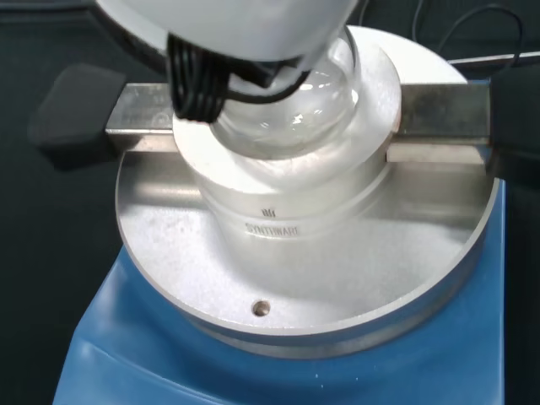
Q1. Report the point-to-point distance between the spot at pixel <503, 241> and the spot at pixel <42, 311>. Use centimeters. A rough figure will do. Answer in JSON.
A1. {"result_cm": 23}

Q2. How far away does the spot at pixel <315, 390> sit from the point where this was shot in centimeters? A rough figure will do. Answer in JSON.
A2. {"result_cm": 18}

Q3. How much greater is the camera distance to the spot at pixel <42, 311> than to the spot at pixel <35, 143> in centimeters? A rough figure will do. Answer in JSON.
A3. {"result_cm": 9}

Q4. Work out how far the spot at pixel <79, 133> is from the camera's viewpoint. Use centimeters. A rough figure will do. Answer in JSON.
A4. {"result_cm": 19}

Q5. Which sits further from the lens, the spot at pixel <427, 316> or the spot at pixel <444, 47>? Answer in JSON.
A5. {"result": "spot at pixel <444, 47>"}

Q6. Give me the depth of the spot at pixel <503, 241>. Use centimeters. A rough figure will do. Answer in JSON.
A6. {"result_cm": 20}

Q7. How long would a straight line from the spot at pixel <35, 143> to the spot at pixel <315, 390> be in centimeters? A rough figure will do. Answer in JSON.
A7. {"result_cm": 13}

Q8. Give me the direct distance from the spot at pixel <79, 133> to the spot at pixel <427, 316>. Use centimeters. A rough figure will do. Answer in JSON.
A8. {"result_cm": 14}

